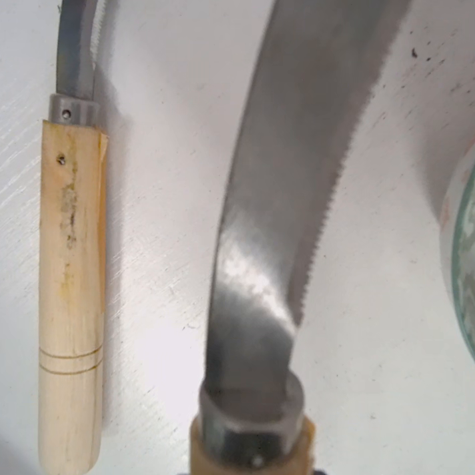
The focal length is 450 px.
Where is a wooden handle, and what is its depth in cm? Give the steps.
Pixel: (74, 148)
Edges: (39, 299), (104, 300)
Size in the image = √((104 - 39)² + (300 - 299)²) = 65 px
Physical size ≈ 2.3 cm
Depth = focal length · physical size / size in the image = 450 · 2.3 / 65 = 15.9 cm
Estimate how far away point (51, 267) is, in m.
0.161
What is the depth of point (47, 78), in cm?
17.0
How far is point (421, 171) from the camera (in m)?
0.177
